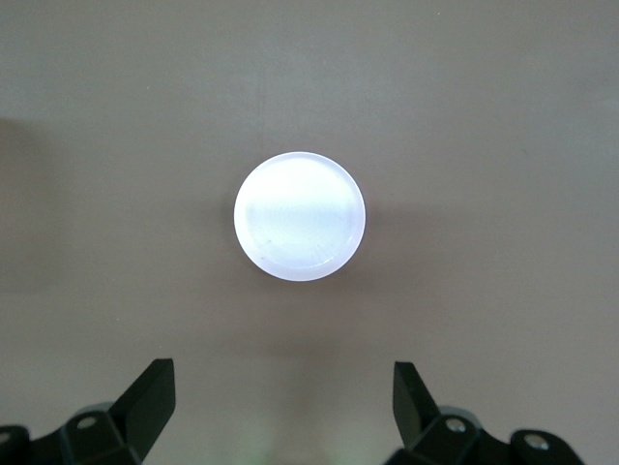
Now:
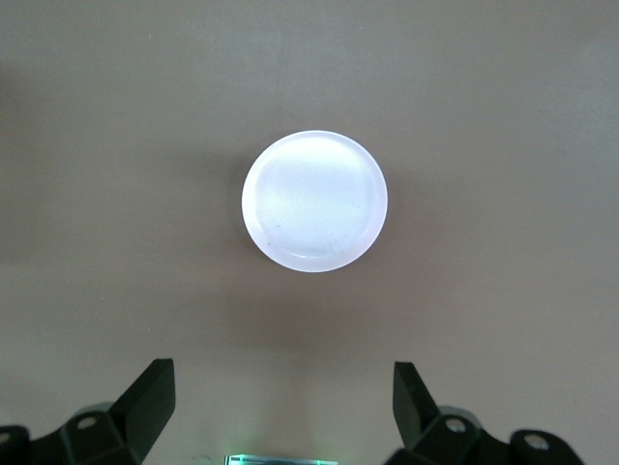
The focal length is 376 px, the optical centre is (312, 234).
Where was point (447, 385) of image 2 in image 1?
[448, 386]
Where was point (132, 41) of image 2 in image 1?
[133, 93]
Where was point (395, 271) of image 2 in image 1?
[382, 276]
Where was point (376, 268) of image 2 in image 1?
[364, 274]
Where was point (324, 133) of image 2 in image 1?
[301, 153]
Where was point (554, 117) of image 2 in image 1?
[511, 120]
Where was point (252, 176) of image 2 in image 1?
[242, 198]
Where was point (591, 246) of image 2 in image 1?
[569, 237]
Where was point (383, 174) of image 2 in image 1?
[358, 185]
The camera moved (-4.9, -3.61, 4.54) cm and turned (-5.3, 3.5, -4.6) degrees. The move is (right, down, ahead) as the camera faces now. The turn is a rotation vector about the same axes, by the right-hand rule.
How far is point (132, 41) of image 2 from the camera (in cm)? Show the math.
Match in image 1: (133, 93)
Lens distortion: small
Corrected for the turn = (133, 93) rotated by (5.3, -3.5, 4.6) degrees = (110, 30)
Parallax in x = 110 - 132 = -22 px
Pixels from centre = 110 - 312 = -202 px
Depth = (focal length · move right - pixels from centre · move ahead) / parallax = (376 · (-4.9) - (-202) · 4.54) / (-22) = (-1842.4 - (-917.08)) / (-22) = -925.32 / (-22) = 42.1 cm
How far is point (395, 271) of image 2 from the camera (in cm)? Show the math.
Match in image 1: (382, 276)
Lens distortion: small
Corrected for the turn = (382, 276) rotated by (5.3, -3.5, 4.6) degrees = (356, 245)
Parallax in x = 356 - 395 = -39 px
Pixels from centre = 356 - 312 = 44 px
Depth = (focal length · move right - pixels from centre · move ahead) / parallax = (376 · (-4.9) - 44 · 4.54) / (-39) = (-1842.4 - 199.76) / (-39) = -2042.16 / (-39) = 52.4 cm
